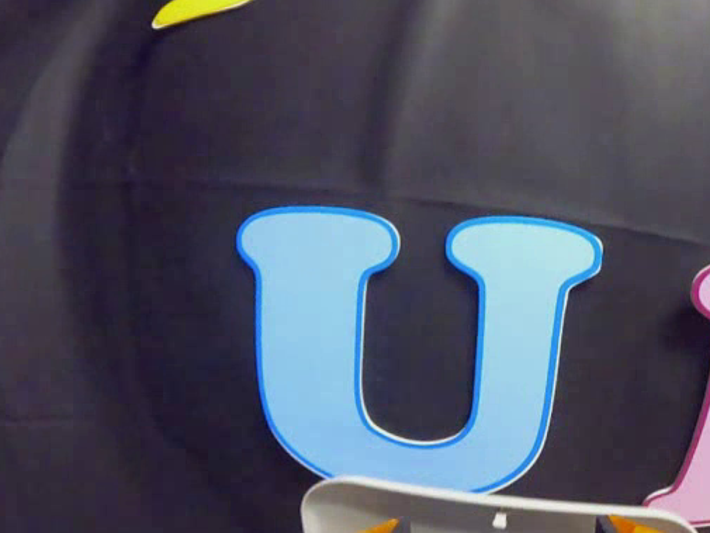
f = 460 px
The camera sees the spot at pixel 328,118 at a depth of 17.1 in.
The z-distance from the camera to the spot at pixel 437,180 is 15.4 in.
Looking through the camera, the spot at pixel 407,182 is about 15.8 in away.
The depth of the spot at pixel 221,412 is 18.9 in.
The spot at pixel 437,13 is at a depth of 16.0 in.
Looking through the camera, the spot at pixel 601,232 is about 13.1 in away.
